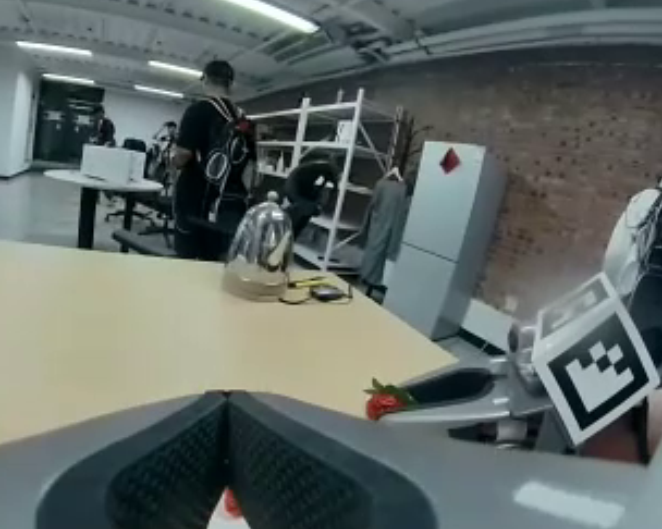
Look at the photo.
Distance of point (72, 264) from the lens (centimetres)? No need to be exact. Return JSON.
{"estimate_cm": 58}

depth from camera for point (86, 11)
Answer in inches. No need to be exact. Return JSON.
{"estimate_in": 99}

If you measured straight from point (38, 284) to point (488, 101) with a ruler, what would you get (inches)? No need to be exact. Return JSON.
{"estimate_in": 134}

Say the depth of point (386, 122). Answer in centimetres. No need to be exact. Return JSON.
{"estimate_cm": 361}

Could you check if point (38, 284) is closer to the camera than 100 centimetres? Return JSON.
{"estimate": true}

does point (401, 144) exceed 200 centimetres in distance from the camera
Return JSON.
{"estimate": true}

